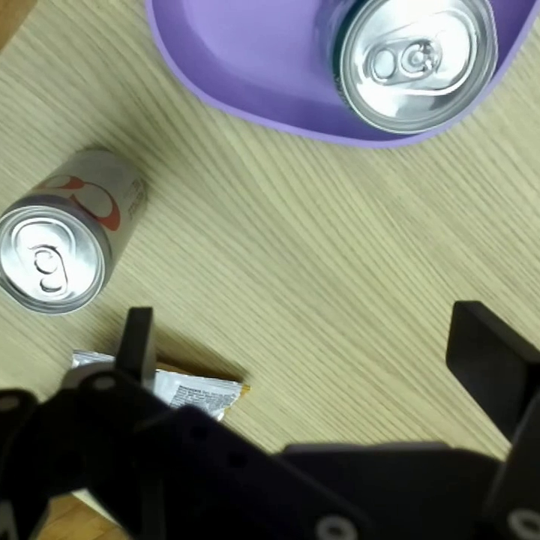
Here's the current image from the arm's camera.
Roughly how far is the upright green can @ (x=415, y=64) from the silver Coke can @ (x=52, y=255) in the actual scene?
16 cm

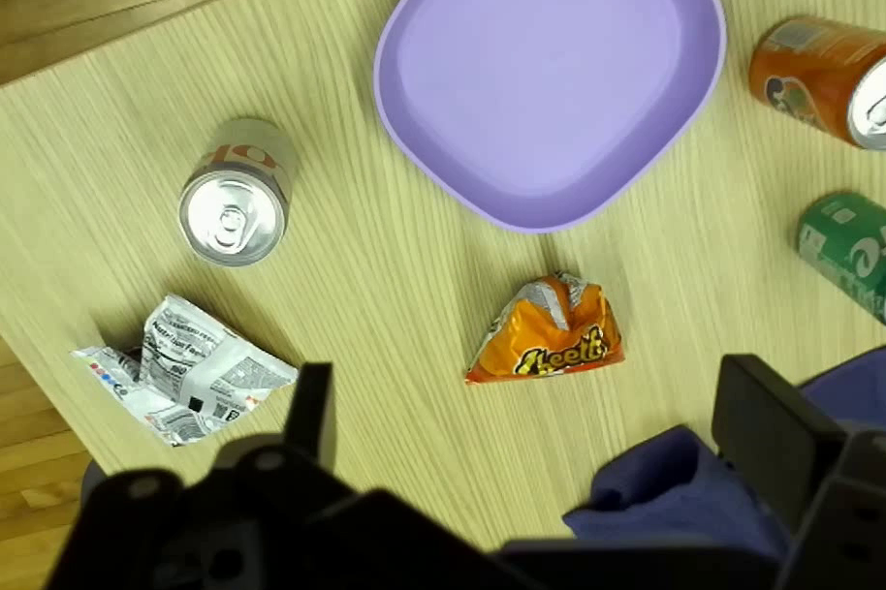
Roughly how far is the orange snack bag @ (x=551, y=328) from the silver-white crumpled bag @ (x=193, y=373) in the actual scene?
25 cm

